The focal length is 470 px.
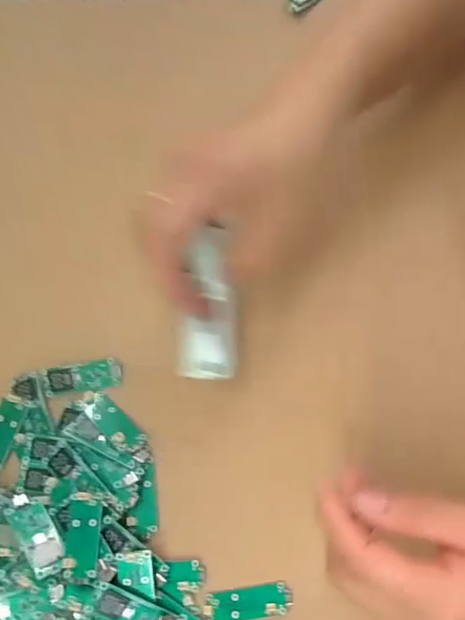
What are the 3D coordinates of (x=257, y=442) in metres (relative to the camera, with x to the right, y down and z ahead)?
(0.018, 0.093, 0.306)

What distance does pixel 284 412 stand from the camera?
30.7 centimetres

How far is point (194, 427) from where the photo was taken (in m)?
0.313

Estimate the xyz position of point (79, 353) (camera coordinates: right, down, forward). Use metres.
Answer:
(-0.101, 0.041, 0.365)

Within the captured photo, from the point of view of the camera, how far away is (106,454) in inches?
12.01

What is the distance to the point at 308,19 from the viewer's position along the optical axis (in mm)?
426

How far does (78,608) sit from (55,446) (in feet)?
0.322

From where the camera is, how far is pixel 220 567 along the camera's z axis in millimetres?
269

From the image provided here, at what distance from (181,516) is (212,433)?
0.184 feet

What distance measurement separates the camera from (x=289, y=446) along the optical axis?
30.2cm

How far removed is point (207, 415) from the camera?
12.35 inches

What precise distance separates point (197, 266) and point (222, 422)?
9.9cm

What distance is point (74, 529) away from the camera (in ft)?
0.912

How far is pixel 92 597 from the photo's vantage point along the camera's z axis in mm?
258

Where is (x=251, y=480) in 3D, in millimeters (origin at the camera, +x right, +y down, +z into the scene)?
(12, 116, 298)

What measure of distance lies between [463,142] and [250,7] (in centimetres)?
20.4

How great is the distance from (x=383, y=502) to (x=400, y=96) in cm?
25.9

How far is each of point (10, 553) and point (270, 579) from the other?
0.152 metres
